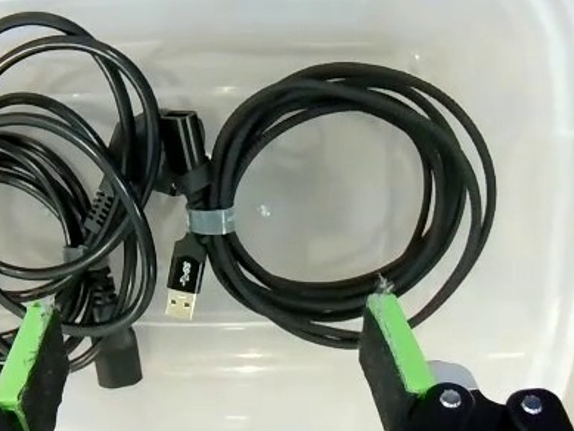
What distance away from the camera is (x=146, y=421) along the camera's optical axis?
29.7cm

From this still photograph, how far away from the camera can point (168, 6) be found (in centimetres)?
20.2

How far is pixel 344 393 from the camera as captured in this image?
297mm

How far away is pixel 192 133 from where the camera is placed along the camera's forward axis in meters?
0.203

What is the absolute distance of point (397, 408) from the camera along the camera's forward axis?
114 mm

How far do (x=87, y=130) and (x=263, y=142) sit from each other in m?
0.079

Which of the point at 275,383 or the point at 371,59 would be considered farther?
the point at 275,383

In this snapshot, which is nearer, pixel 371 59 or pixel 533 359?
pixel 533 359

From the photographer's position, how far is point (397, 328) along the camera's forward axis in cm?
12.9

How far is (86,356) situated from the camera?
9.37 inches

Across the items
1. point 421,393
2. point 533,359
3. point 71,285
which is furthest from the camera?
point 71,285

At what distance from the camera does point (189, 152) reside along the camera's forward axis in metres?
0.205

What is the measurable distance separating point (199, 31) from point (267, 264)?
0.121 meters

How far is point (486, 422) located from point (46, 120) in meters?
0.195

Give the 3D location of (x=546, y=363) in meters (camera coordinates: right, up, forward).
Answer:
(0.096, -0.055, 0.175)

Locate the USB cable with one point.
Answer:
[467,194]

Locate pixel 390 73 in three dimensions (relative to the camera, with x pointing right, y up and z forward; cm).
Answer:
(4.1, 5.4, 19.8)

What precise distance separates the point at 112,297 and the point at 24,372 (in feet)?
0.462
